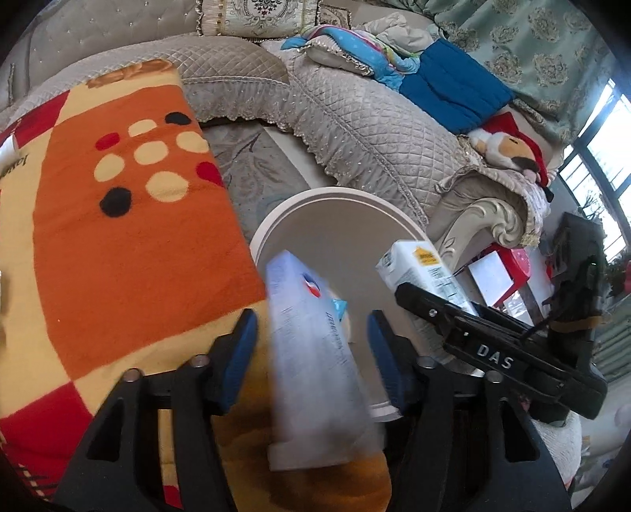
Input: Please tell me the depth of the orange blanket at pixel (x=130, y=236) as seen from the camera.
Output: Approximately 12.3 centimeters.
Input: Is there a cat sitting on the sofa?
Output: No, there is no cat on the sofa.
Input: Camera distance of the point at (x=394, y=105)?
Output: Approximately 62.9 centimeters.
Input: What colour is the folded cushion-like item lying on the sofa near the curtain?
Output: It is dark blue.
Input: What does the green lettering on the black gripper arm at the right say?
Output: The lettering is white and says DAS.
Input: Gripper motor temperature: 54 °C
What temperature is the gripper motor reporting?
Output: The gripper motor is reporting 54 °C.
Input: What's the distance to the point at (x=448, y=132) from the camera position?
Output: Approximately 67.5 centimeters.
